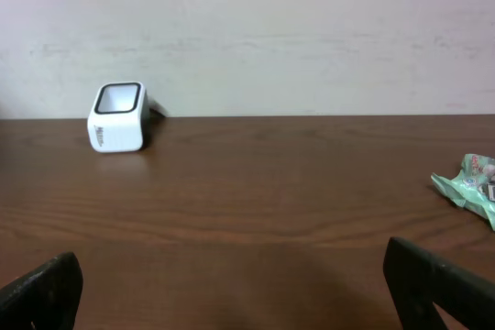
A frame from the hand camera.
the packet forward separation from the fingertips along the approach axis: 22 cm.
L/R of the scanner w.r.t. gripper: Left.
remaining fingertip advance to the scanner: 40 cm.
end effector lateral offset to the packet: Right: 29 cm.
